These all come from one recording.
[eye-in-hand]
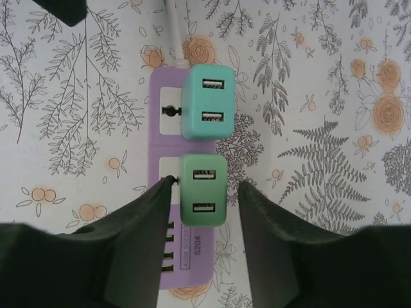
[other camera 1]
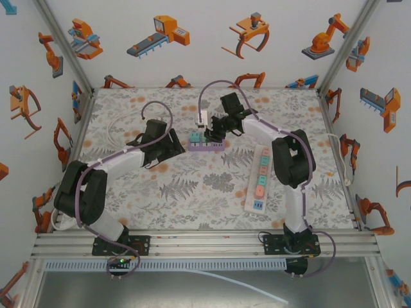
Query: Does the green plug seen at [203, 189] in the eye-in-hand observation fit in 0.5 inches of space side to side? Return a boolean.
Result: False
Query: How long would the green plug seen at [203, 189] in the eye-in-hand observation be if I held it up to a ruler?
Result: 1.6 inches
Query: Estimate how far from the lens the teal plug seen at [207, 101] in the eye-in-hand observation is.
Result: 5.4 inches
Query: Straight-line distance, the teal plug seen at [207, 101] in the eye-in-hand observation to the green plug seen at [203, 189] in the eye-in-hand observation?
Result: 1.9 inches
